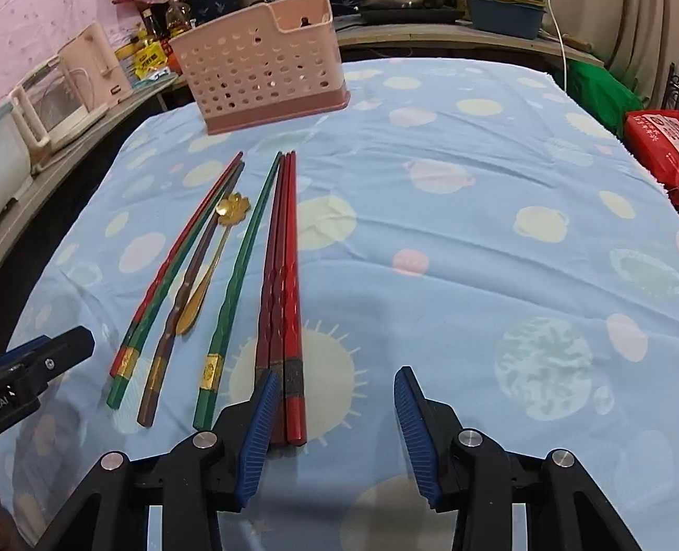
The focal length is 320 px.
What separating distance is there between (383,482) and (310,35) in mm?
365

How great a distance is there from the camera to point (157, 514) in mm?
102

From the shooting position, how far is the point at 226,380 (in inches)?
5.72

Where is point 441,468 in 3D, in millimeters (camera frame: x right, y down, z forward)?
(25, 47, 66)

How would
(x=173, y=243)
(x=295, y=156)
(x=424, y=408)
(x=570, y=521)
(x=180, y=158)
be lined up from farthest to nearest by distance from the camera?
1. (x=180, y=158)
2. (x=295, y=156)
3. (x=173, y=243)
4. (x=424, y=408)
5. (x=570, y=521)

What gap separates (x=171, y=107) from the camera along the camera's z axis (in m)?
0.72

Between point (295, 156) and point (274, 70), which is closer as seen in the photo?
point (295, 156)

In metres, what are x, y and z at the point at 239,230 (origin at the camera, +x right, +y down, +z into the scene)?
(-0.069, -0.032, 0.218)

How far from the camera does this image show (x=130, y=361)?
6.30 inches

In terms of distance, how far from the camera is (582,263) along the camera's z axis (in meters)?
0.15

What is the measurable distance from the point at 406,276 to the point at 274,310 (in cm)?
7.1

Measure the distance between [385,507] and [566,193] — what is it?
22.6 centimetres

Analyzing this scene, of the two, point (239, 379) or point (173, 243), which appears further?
point (173, 243)

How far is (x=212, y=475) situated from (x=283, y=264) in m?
0.13

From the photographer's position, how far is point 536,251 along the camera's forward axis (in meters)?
0.16

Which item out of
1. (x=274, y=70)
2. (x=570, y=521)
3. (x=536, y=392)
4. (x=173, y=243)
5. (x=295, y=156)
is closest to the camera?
(x=570, y=521)

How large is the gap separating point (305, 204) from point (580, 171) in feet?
0.74

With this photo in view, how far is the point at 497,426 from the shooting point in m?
0.11

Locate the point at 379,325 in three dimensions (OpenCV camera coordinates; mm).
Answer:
(19, 23, 150)

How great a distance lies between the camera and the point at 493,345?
0.13 m

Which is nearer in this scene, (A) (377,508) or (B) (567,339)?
(A) (377,508)

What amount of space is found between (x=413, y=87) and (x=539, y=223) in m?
0.27

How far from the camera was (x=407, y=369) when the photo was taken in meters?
0.12
